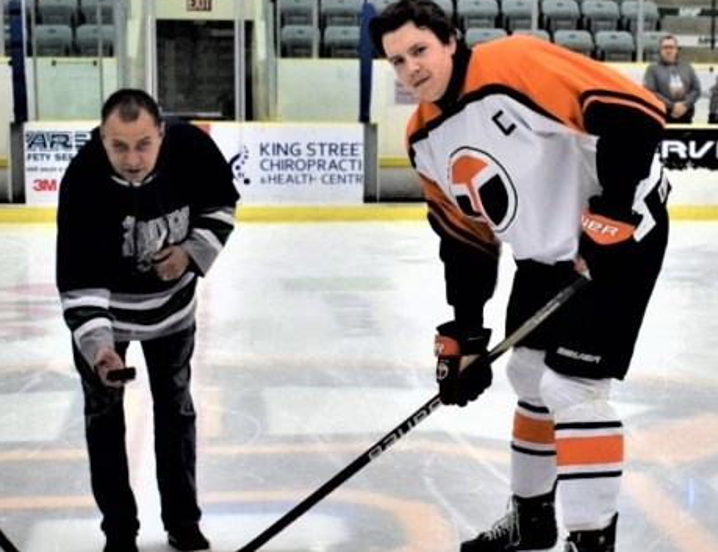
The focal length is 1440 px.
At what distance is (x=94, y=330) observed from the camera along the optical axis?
10.6 ft

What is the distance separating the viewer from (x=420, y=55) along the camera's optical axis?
311 centimetres

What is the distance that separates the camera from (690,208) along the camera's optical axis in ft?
41.9

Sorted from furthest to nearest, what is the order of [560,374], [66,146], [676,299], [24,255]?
1. [66,146]
2. [24,255]
3. [676,299]
4. [560,374]

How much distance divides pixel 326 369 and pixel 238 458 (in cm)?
147

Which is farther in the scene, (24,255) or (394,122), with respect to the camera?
(394,122)

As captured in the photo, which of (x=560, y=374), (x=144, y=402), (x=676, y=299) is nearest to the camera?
(x=560, y=374)

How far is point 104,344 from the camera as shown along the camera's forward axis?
3.22 m

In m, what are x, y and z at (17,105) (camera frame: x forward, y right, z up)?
(12.54, -2.98, 1.49)

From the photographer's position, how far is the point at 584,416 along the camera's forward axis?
310 cm

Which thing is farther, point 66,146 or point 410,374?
point 66,146

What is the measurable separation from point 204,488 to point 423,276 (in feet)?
16.2

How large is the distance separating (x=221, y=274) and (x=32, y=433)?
14.0ft

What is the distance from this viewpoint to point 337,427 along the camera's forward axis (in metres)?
4.96

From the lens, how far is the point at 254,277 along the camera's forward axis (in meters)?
8.95

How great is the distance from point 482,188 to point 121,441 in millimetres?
1069

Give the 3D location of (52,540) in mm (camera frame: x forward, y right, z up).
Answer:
(3700, -804, -693)

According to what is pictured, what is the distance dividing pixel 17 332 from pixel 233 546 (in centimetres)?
344

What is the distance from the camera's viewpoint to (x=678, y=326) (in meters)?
7.15

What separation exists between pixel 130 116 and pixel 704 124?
1101 centimetres

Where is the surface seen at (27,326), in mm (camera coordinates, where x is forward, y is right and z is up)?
(7002, -1633, -244)

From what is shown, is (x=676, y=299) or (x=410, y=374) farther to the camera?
(x=676, y=299)

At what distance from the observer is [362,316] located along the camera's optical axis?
24.3 feet
